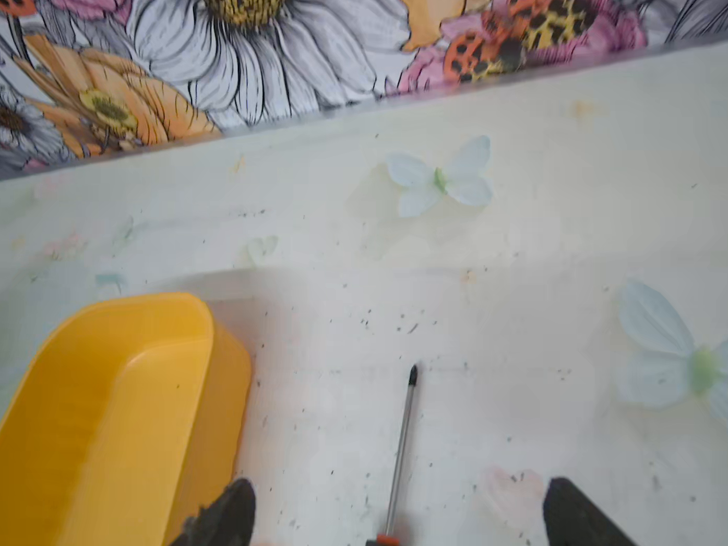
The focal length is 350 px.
Measured from the camera, the farther of the spot at (x=714, y=539) and the spot at (x=68, y=232) is the spot at (x=68, y=232).
The distance between the camera and the spot at (x=63, y=415) comes out to 29.7cm.
Taking depth into account, the spot at (x=63, y=415) and the spot at (x=33, y=256) are 29.9cm apart.
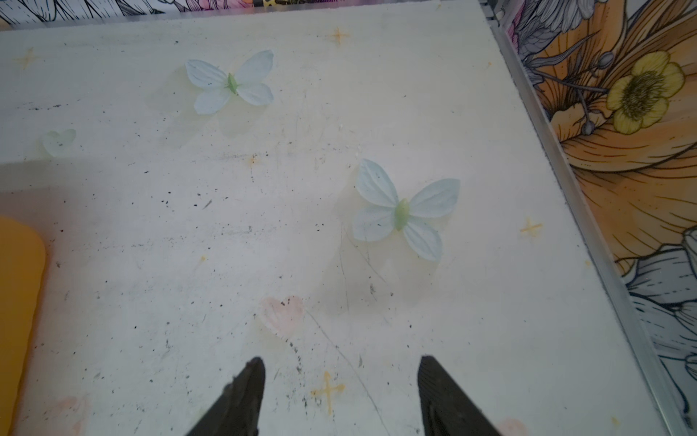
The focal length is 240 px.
Measured from the camera, the farther of the spot at (x=488, y=105) and the spot at (x=403, y=409) is the spot at (x=488, y=105).
The distance between the camera and the spot at (x=387, y=239) comes out to 22.6cm.
Taking depth into account, the spot at (x=387, y=239) and the spot at (x=388, y=35) are 25.8cm apart.
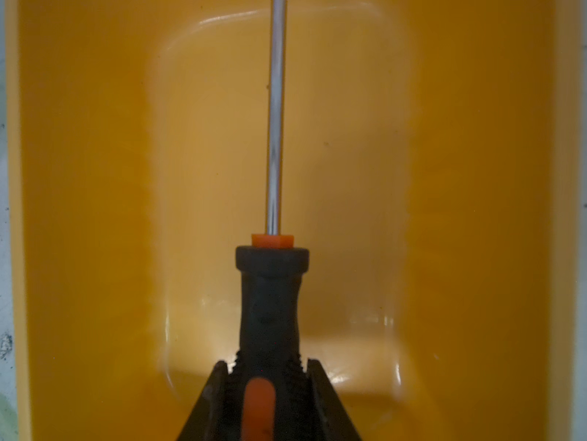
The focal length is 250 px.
Measured from the camera, the farther of the spot at (x=222, y=340) and the spot at (x=97, y=86) is the spot at (x=222, y=340).
The distance between the camera and the spot at (x=282, y=388) comes out to 7.0cm.
Taking depth into account, the spot at (x=222, y=340) and the spot at (x=73, y=73) are 13.4cm apart.
